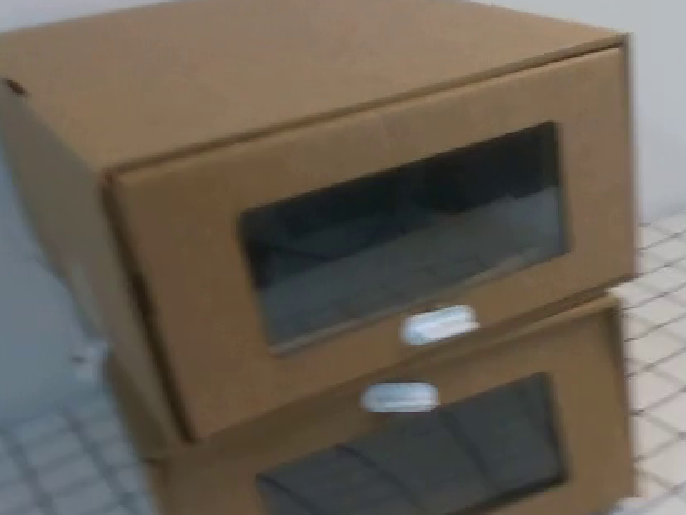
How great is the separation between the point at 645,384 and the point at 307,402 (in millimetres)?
319

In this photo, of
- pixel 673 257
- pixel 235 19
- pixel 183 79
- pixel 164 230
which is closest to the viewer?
pixel 164 230

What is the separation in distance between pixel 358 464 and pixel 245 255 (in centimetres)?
14.7

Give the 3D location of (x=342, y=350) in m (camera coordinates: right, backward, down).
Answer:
(-0.001, -0.491, 0.045)

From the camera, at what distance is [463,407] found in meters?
0.549

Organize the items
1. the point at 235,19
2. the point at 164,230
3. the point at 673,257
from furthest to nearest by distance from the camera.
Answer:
the point at 673,257
the point at 235,19
the point at 164,230

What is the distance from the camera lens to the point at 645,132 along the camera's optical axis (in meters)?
0.935

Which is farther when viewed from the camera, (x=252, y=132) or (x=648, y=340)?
(x=648, y=340)

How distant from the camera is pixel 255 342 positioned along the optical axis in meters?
0.473

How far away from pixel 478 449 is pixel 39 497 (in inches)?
13.11

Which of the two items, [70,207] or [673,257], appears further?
[673,257]

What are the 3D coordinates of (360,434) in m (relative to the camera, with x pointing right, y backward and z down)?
(0.009, -0.525, 0.092)

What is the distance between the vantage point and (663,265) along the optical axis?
2.890ft

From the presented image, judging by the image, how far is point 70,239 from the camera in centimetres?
56.6

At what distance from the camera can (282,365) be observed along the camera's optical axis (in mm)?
482

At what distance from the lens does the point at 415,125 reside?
46.7 centimetres

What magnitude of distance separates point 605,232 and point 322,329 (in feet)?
0.524

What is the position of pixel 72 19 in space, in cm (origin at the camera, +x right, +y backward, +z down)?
(-18.9, -74.6, -16.7)

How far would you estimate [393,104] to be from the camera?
0.465 metres

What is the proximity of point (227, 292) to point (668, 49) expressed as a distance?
60.7 centimetres

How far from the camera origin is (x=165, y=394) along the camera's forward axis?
1.546 ft

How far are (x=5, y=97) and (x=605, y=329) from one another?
370 mm

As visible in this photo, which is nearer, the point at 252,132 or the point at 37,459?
the point at 252,132
